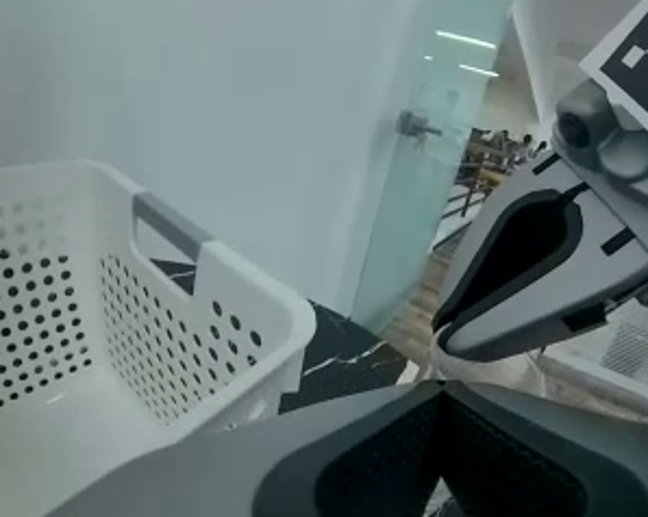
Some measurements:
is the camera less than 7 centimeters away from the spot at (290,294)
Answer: No.
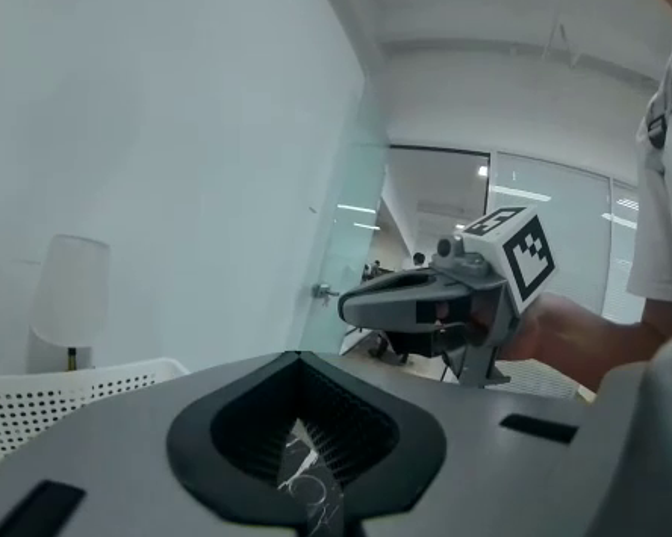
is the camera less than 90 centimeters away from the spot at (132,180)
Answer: Yes.
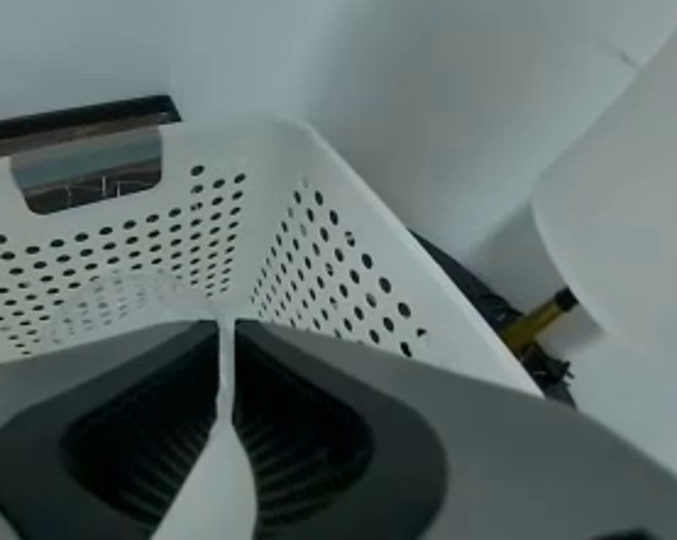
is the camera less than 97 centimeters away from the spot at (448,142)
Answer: Yes.
